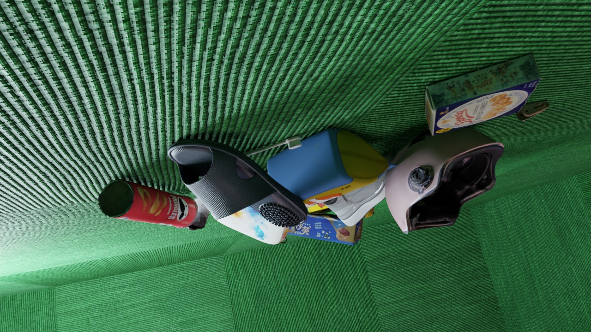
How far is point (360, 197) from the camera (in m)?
0.98
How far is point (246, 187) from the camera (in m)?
0.62
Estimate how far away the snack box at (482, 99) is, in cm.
64.4
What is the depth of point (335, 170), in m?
0.74
